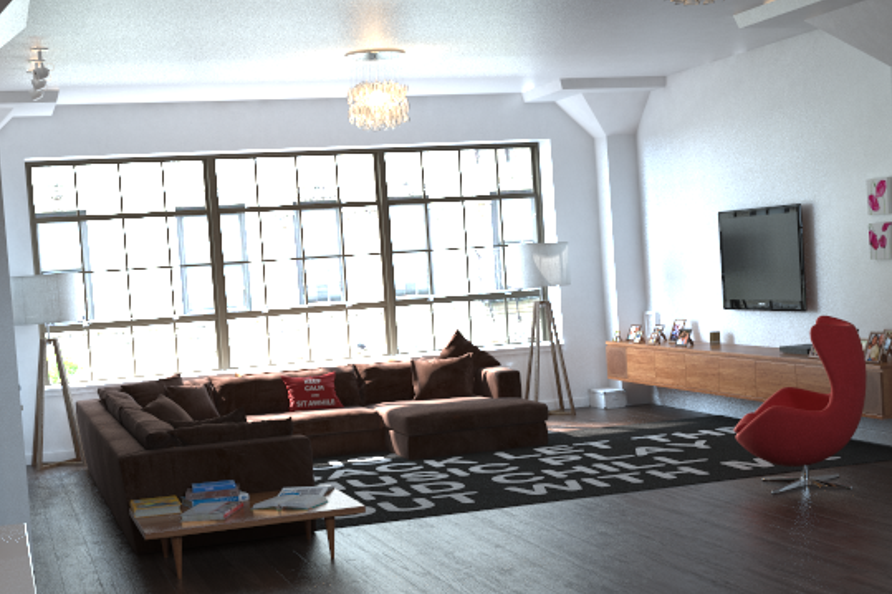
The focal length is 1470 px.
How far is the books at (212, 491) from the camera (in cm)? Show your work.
Opposite edges: (184, 495), (241, 493)
Actual size ≈ 30.7 cm
Apparent size = √((241 - 184)² + (495 - 493)²) = 57 px
Depth = focal length × actual size / apparent size = 1470 × 30.7 / 57 = 791.7 cm
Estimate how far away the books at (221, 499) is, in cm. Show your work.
Opposite edges: (184, 499), (249, 495)
Actual size ≈ 35.6 cm
Apparent size = √((249 - 184)² + (499 - 495)²) = 65 px
Depth = focal length × actual size / apparent size = 1470 × 35.6 / 65 = 805.1 cm
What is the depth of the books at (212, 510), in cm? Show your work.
Opposite edges: (182, 513), (239, 509)
Actual size ≈ 29.3 cm
Apparent size = √((239 - 182)² + (513 - 509)²) = 57 px
Depth = focal length × actual size / apparent size = 1470 × 29.3 / 57 = 755.6 cm
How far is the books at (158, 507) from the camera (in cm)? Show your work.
Opposite edges: (131, 509), (180, 503)
Actual size ≈ 26.5 cm
Apparent size = √((180 - 131)² + (509 - 503)²) = 49 px
Depth = focal length × actual size / apparent size = 1470 × 26.5 / 49 = 795.0 cm
